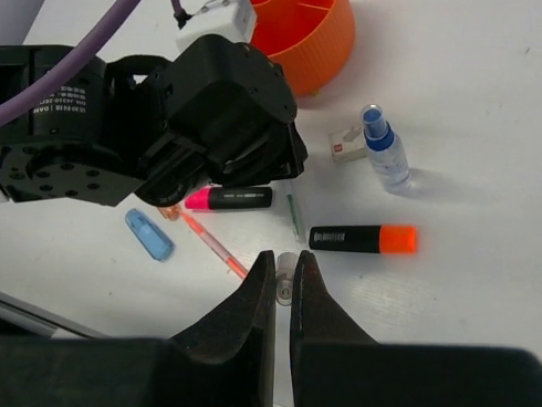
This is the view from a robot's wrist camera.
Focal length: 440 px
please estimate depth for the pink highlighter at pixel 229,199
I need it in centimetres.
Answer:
About 48.9 cm.
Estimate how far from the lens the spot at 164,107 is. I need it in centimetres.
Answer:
It's roughly 24.9 cm from the lens.
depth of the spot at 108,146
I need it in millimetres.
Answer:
Looks like 233 mm.
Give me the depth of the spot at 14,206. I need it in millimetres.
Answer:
That's 659 mm.
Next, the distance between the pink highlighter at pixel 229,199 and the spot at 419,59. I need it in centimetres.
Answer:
The distance is about 26.1 cm.
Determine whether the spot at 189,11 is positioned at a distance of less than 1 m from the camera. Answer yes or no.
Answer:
yes
